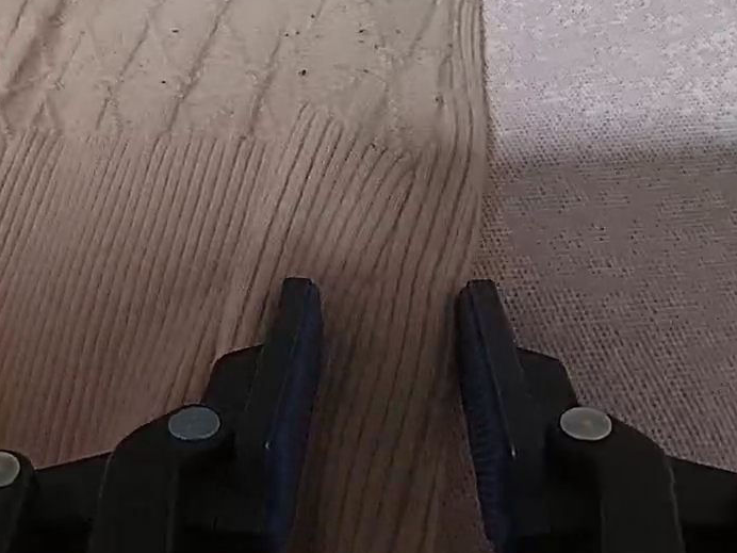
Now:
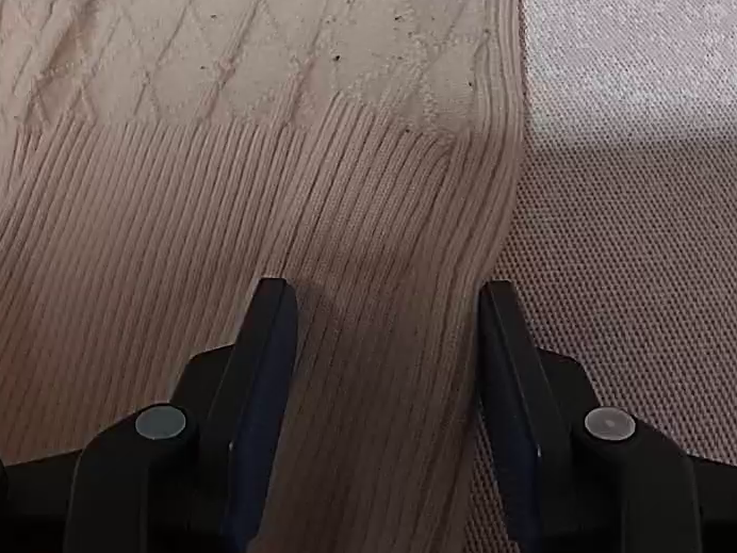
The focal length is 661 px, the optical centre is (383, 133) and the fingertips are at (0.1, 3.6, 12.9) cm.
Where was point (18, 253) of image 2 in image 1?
out of view
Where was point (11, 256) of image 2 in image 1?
out of view
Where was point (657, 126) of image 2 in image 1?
[617, 137]
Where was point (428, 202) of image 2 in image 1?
[393, 216]
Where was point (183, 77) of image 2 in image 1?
[144, 90]
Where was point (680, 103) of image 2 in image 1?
[639, 115]
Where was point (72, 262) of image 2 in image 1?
[35, 274]
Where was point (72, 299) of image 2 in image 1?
[35, 311]
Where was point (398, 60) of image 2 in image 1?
[364, 73]
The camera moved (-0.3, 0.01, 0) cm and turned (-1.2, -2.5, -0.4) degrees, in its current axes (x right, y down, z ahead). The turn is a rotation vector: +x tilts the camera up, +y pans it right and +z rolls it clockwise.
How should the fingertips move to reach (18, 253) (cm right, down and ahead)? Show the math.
Match in image 1: out of view, so can't triangulate
Depth by eye ~ 15.7 cm
Right of the camera ~ -9.9 cm
Down from the camera ~ 3.2 cm
From the fingertips = (right, down, depth) - fingertips = (-9.9, 3.2, 15.7) - (0.1, 3.6, 12.9) = (-10.0, -0.4, 2.8) cm
Would the fingertips close on that exact spot? no
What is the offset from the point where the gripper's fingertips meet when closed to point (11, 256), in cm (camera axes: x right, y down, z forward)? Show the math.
Match in image 1: out of view, so can't triangulate
Depth by eye ~ 15.7 cm
Right of the camera ~ -10.1 cm
Down from the camera ~ 3.3 cm
From the fingertips = (right, down, depth) - fingertips = (-10.1, 3.3, 15.7) - (0.1, 3.6, 12.9) = (-10.2, -0.3, 2.8) cm
Would the fingertips close on that exact spot? no
